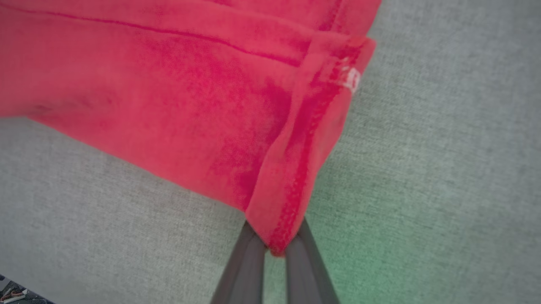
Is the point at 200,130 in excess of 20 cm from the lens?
No
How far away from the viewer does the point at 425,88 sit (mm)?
89 mm
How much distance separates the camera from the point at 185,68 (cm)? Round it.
9 cm
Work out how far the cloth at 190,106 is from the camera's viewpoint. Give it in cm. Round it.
9 cm
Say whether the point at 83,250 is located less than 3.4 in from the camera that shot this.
No
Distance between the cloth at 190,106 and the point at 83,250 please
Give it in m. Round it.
0.10 m
